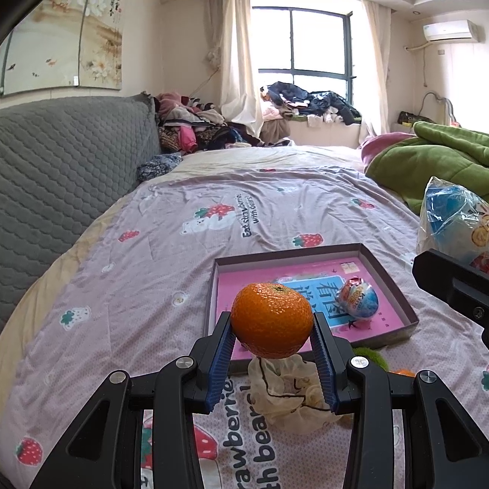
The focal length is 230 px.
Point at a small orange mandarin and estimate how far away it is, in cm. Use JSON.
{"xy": [271, 316], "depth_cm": 9.9}
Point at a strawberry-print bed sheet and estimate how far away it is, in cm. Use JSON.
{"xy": [131, 311], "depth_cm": 34.6}
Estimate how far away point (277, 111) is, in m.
2.354
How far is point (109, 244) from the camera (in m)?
0.525
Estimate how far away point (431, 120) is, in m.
2.314
